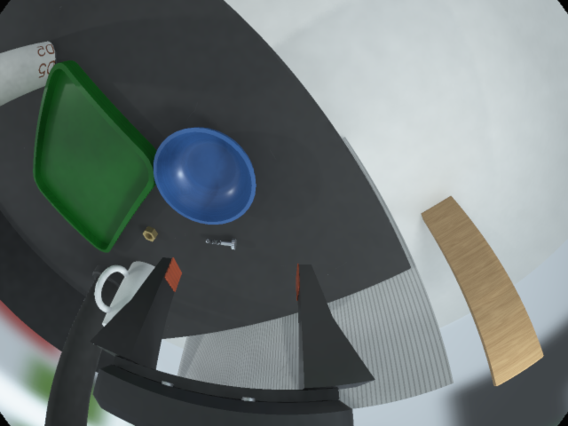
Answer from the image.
Tell me if the nut at [148, 235] is farther away than the tray at [90, 157]. Yes or no?
Yes
Looking from the camera, how much further away is the spot at pixel [264, 339] than the bowl at [204, 176], in cm?
31.8
How far is the spot at pixel [276, 247] to the bowl at [204, 176], in cm?
10.9
From the camera, how far is the bolt at [223, 242], in cm?
22.4
depth of the spot at pixel [226, 349]
Give it in cm.
54.7
the depth at the spot at pixel [276, 247], in cm?
23.5
